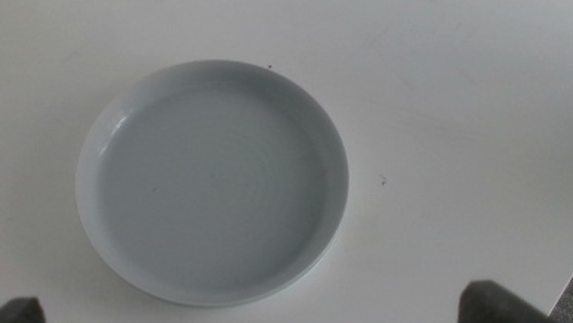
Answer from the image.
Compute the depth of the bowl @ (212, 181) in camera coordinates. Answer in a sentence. In camera coordinates, the bowl @ (212, 181) has a depth of 18.6 inches.
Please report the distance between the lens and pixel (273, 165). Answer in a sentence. The distance from the camera to pixel (273, 165) comes out to 18.8 inches.
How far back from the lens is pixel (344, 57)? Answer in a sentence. In this image, the depth of pixel (344, 57) is roughly 21.5 inches.
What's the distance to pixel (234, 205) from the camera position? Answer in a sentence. In this image, the depth of pixel (234, 205) is roughly 18.2 inches.
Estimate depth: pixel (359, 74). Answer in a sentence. The distance from the camera to pixel (359, 74) comes out to 21.1 inches.
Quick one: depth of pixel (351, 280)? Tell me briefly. The depth at pixel (351, 280) is 17.7 inches.
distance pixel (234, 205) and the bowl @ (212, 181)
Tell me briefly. Between pixel (234, 205) and the bowl @ (212, 181), the distance is 1.0 inches.
